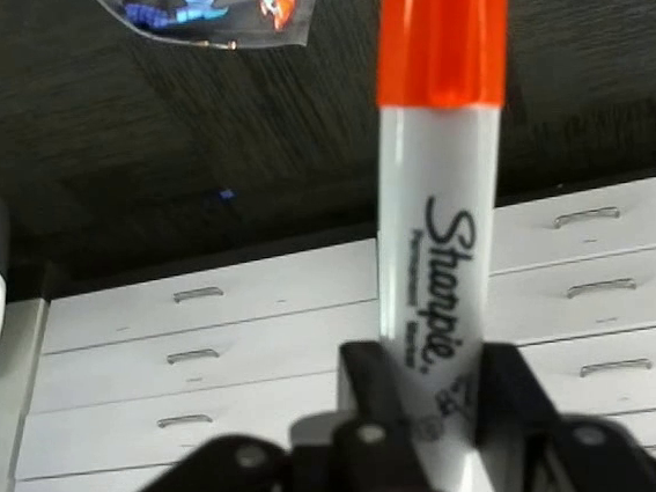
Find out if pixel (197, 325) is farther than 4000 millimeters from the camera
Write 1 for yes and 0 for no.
0
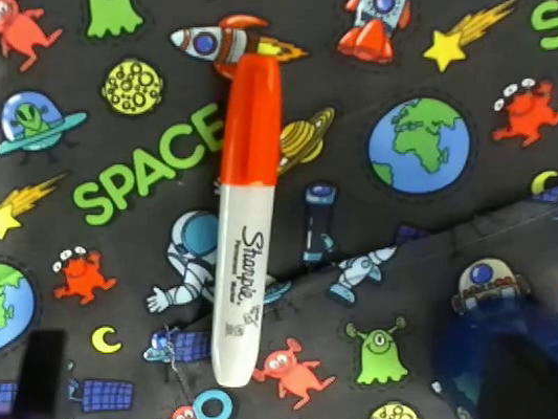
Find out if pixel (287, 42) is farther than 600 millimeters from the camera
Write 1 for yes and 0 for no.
0
